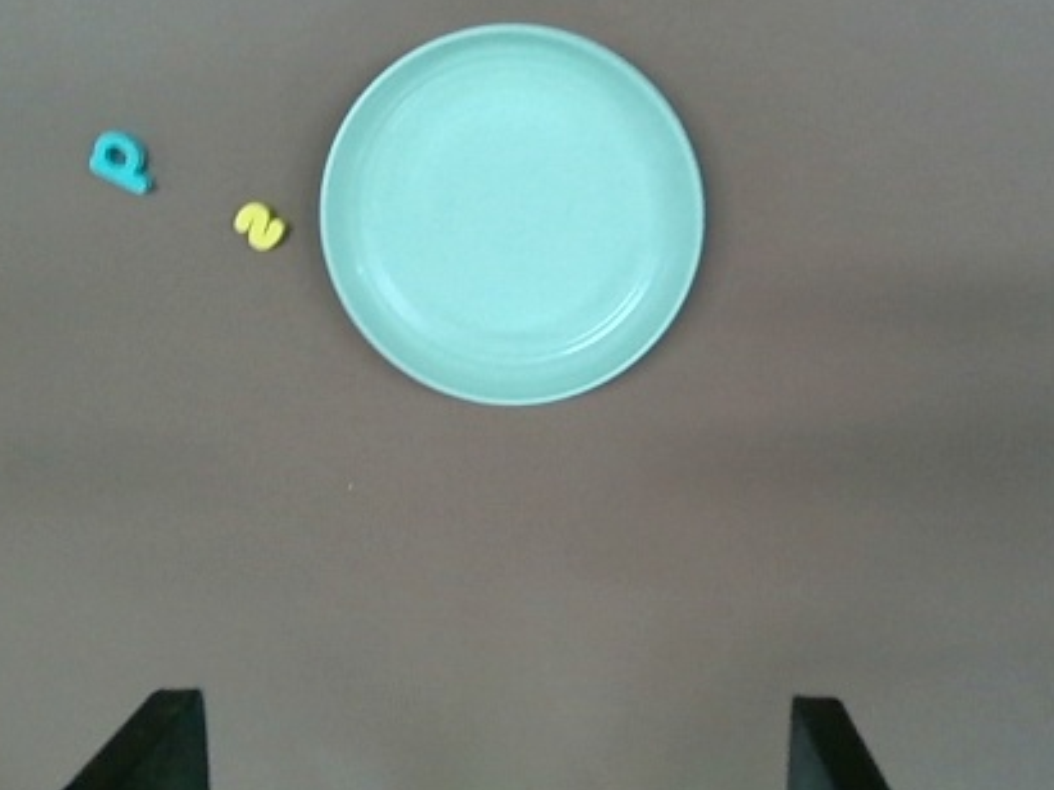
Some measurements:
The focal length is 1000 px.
Can I get the width of the blue plate? Use cm.
19.8cm
How far off is the blue plate from whoever took this picture? Use cm.
52.7cm
